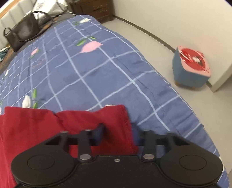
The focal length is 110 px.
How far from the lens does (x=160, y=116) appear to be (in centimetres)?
16.4

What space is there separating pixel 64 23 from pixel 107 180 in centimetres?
57.5

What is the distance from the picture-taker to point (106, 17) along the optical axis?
1.298 m

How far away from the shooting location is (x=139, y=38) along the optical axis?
1.101m

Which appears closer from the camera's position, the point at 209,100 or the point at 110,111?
the point at 110,111

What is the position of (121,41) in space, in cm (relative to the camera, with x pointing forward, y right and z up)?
(24.4, 1.1, 14.6)

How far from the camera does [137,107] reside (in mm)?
175

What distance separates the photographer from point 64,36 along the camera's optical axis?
30.9cm

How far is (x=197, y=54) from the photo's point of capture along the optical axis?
2.023ft

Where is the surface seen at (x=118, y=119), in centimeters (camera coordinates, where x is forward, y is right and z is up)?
(15.4, 0.1, -2.9)

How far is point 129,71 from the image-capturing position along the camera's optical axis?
0.204 m

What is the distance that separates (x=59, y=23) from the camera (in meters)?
0.486

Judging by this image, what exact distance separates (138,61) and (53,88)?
7.80 inches

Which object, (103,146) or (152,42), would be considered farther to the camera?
(152,42)

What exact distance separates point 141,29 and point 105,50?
125.7 cm

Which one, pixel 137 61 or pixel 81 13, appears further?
pixel 81 13

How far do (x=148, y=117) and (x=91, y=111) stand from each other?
0.098 meters
